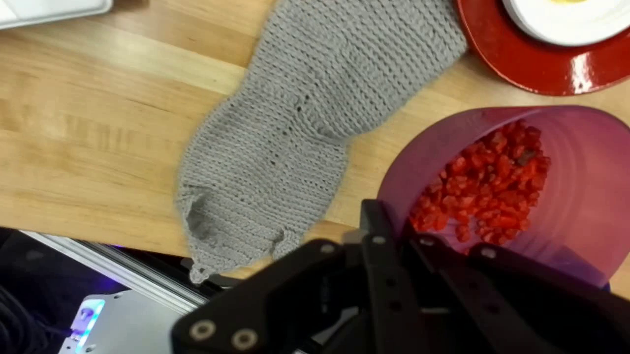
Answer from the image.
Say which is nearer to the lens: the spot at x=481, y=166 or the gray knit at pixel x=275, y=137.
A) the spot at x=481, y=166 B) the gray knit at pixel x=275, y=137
A

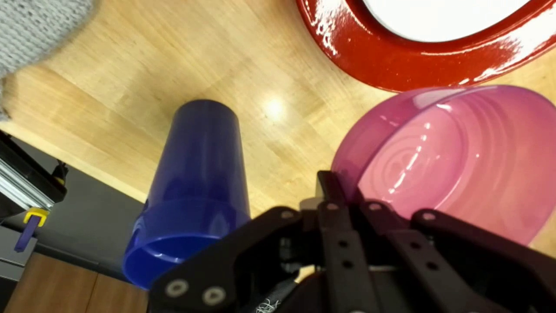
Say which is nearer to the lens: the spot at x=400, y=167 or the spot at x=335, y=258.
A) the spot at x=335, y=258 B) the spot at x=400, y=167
A

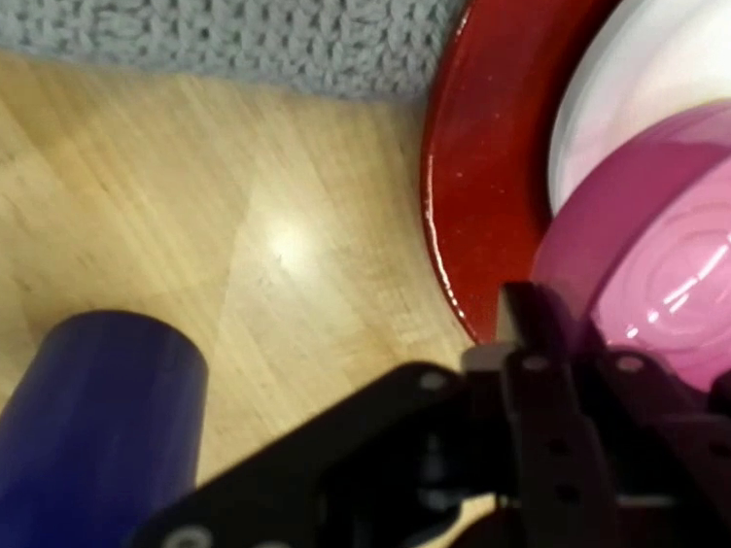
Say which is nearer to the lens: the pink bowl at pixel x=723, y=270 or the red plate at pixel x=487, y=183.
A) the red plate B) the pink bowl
B

